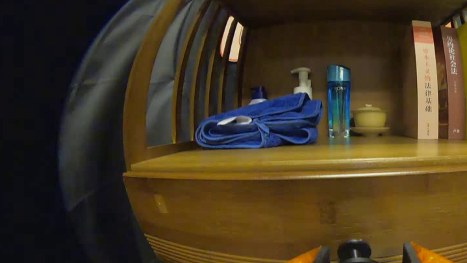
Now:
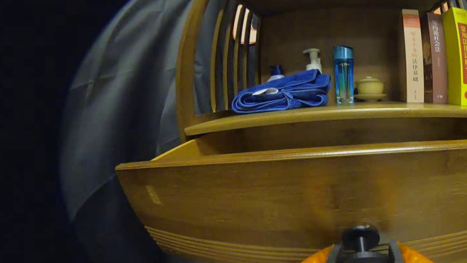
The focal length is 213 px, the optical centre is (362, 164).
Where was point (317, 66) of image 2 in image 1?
[307, 89]
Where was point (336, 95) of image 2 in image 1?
[328, 127]
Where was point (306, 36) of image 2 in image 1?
[297, 52]
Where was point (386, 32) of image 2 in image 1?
[391, 50]
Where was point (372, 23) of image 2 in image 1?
[373, 40]
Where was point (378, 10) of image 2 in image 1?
[382, 24]
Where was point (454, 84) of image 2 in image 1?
out of view
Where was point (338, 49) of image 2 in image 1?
[332, 69]
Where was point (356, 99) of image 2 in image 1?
[353, 133]
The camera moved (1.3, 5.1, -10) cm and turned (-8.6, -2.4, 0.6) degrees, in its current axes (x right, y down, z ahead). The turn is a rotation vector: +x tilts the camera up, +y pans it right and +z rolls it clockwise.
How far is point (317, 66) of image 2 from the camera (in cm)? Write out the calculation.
Same point in image 1: (307, 89)
Lens distortion: too large to triangulate
Depth by eye ≈ 52.2 cm
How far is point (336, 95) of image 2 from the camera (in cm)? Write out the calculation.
Same point in image 1: (328, 127)
Lens distortion: too large to triangulate
Depth by eye ≈ 55.3 cm
